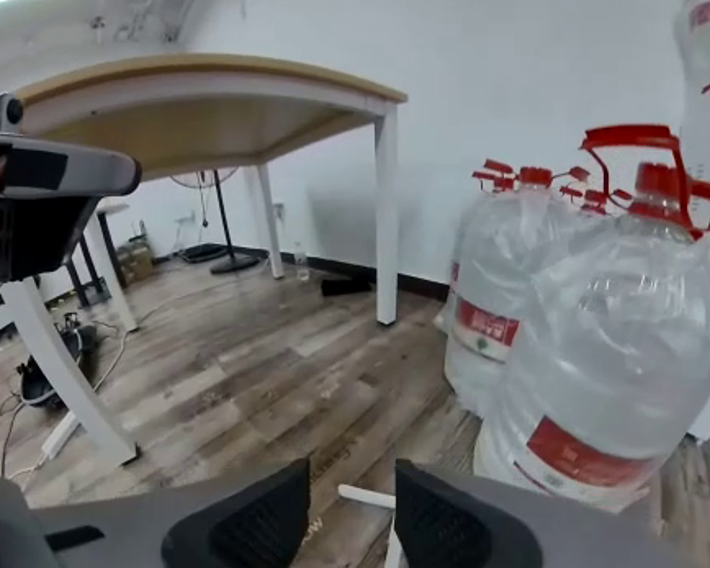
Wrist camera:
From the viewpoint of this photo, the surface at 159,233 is 2.682 metres away.
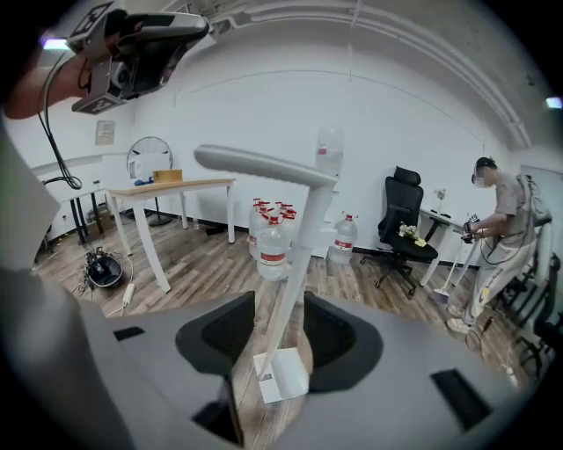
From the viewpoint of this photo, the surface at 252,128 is 1.326 metres away.
